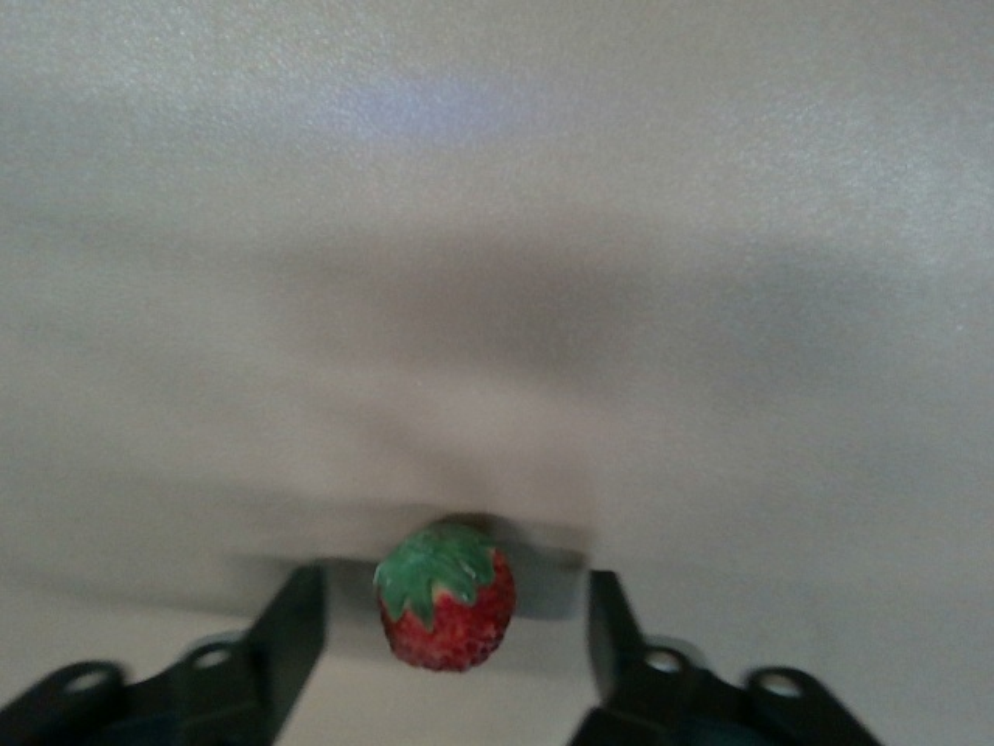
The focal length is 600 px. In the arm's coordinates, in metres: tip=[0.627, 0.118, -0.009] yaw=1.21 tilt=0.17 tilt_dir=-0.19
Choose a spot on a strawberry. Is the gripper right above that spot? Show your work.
Strawberry: at (443, 583)
Going straight down, the gripper lands at: (461, 594)
Offset right in the image ~ -0.003 m
Offset up in the image ~ 0.026 m
Image right, in the arm's axes = (cos(yaw), sin(yaw)) = (cos(1.21), sin(1.21)) = (0.353, 0.936)
Image up, in the arm's axes = (-sin(yaw), cos(yaw)) = (-0.936, 0.353)
Move = offset right * image right + offset up * image up = -0.003 * (0.353, 0.936) + 0.026 * (-0.936, 0.353) = (-0.025, 0.006) m
Target = tip + move = (0.627, 0.118) + (-0.025, 0.006) = (0.602, 0.124) m
Distance to move = sqrt((-0.025)**2 + 0.006**2) = 0.026 m
Lined up (within 0.02 m)? 0.026 >= 0.02, so no
